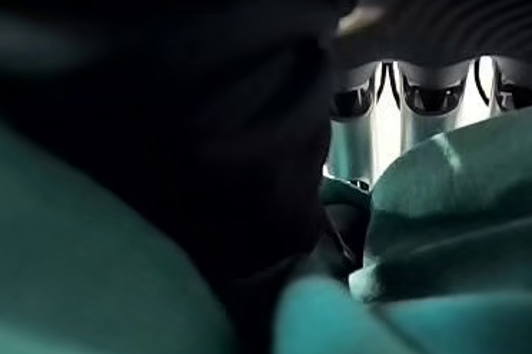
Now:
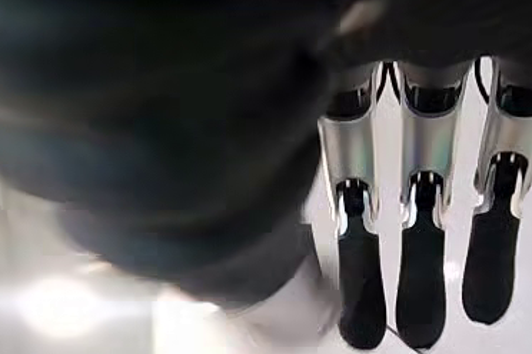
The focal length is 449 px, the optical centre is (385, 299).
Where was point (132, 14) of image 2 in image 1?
on the gripper
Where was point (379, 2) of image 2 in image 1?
on the gripper
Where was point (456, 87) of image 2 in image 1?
on the gripper
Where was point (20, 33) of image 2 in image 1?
on the gripper
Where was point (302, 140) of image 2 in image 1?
on the gripper
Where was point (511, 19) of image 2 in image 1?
on the gripper
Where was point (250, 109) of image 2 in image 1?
on the gripper
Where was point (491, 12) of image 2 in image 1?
on the gripper
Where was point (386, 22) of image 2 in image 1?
on the gripper
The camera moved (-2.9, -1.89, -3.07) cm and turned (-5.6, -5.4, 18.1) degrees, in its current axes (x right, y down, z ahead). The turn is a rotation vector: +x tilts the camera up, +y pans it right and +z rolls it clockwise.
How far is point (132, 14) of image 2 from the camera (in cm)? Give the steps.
Same point in image 1: it moves with the camera, so can't triangulate
Estimated depth ≈ 4.8 cm
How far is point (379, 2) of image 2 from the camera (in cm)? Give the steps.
Same point in image 1: it moves with the camera, so can't triangulate
Estimated depth ≈ 6.2 cm
